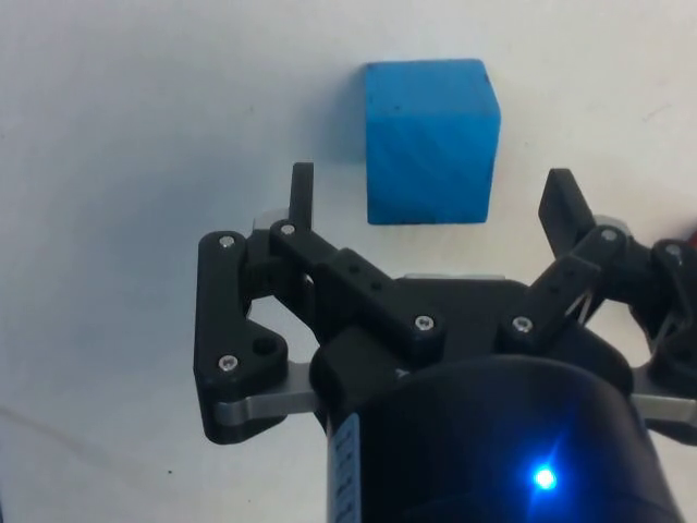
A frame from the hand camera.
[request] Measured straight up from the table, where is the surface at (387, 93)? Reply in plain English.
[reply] It's 32 mm up.
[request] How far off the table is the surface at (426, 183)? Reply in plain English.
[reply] Its height is 54 mm.
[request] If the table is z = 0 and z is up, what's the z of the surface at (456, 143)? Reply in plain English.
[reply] Its height is 53 mm.
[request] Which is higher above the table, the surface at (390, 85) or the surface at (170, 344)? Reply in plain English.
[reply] The surface at (390, 85) is higher.
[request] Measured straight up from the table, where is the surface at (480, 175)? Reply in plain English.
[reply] Its height is 54 mm.
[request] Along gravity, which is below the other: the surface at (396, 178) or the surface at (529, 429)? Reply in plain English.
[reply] It's the surface at (396, 178).
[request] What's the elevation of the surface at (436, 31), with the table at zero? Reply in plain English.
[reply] It's 0 mm up.
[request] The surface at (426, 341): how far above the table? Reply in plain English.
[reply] It's 183 mm up.
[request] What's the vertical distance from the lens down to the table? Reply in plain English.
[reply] It's 275 mm up.
